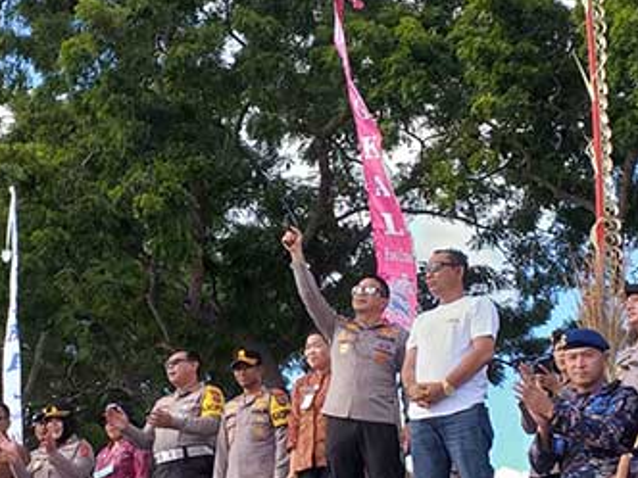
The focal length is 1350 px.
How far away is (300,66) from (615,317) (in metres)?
9.80

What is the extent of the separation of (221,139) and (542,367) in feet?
39.0

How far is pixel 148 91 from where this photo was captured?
1770cm

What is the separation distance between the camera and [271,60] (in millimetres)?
17932

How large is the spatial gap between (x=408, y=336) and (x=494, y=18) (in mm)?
10306

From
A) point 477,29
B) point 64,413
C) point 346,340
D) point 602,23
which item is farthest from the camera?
point 477,29

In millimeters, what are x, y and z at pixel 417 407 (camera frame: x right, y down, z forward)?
(491, 840, 6657)

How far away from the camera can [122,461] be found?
350 inches

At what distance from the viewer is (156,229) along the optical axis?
17008 millimetres

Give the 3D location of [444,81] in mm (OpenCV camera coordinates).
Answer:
(1617, -2021, 17363)

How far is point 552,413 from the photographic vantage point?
591 centimetres

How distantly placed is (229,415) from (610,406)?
3127mm

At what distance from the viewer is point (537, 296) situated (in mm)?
19152

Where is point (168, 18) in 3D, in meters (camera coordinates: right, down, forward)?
(-2.02, -2.95, 18.16)

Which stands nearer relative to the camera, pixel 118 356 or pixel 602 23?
pixel 602 23

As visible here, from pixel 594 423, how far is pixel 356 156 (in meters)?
13.5

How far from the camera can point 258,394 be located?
822 cm

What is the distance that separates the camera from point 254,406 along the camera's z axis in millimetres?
8115

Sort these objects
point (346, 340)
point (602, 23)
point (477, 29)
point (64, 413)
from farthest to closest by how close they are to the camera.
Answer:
point (477, 29), point (602, 23), point (64, 413), point (346, 340)

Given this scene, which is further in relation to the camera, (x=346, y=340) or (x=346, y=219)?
(x=346, y=219)

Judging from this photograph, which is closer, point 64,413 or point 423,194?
point 64,413

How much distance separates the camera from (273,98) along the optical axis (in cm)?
1798

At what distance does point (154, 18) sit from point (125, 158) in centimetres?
205
